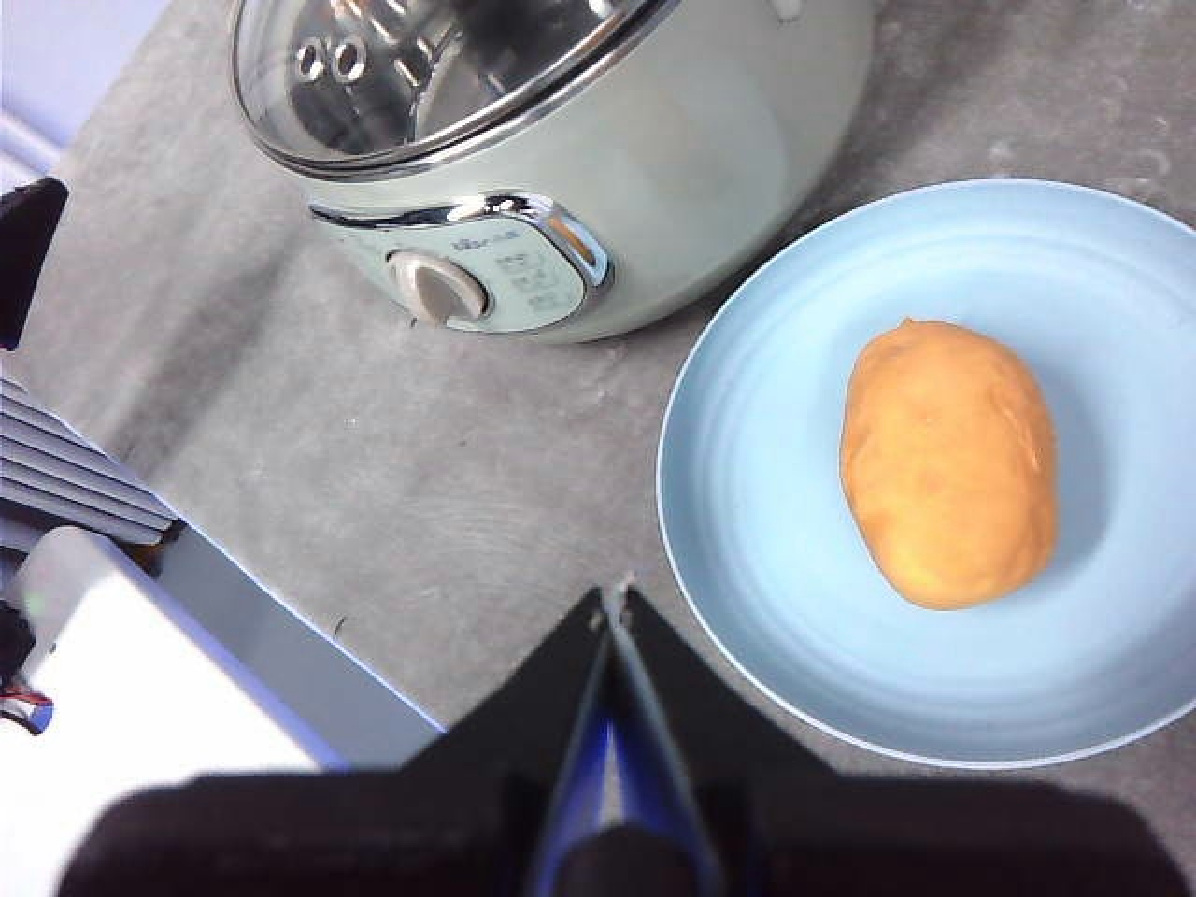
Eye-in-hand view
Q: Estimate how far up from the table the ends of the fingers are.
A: ~17.7 centimetres.
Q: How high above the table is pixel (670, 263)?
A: ~5.2 centimetres.
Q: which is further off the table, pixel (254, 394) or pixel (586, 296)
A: Pixel (586, 296).
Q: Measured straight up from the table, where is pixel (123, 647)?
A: ~0.0 centimetres.
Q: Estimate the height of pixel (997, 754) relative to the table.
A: ~2.0 centimetres.
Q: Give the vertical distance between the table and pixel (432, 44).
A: ~7.0 centimetres.
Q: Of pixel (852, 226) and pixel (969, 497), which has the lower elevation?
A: Pixel (852, 226).
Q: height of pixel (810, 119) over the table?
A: ~5.7 centimetres.
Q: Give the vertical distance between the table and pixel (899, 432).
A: ~5.9 centimetres.
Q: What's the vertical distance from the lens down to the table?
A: ~29.7 centimetres.
